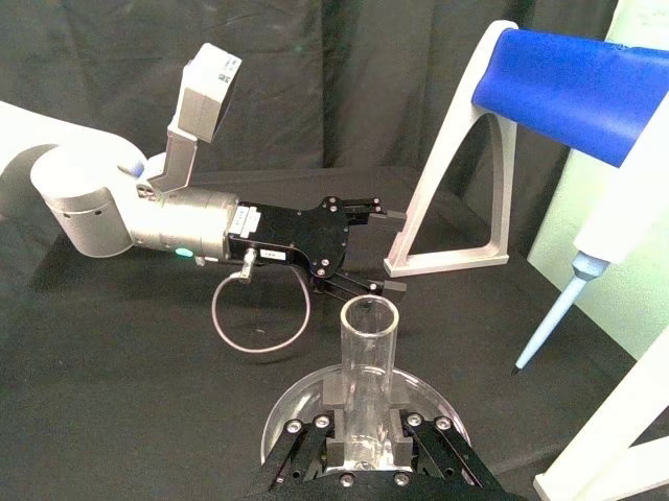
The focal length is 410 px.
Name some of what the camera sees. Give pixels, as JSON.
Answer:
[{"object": "test tube", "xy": [368, 350]}, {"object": "beaker", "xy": [287, 401]}]

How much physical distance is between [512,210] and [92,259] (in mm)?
780

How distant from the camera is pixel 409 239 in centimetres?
47.7

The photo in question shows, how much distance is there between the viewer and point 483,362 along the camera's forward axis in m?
0.392

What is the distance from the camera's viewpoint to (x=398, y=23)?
26.82 inches

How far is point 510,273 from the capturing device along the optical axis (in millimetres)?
521

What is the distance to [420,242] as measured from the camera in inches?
22.76

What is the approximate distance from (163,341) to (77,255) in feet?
0.670

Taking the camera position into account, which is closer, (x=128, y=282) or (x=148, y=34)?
(x=128, y=282)

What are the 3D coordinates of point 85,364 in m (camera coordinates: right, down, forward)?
(-0.220, 0.101, 0.362)

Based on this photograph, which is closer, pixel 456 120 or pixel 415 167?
pixel 456 120

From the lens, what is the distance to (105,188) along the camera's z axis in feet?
1.026

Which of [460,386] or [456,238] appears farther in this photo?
[456,238]

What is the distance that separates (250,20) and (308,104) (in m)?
0.158

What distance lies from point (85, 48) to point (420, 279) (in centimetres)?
60.9

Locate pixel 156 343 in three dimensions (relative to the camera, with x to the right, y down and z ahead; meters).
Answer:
(-0.168, 0.088, 0.387)

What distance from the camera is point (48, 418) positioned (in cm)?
31.7

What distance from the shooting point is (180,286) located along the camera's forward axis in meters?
0.460
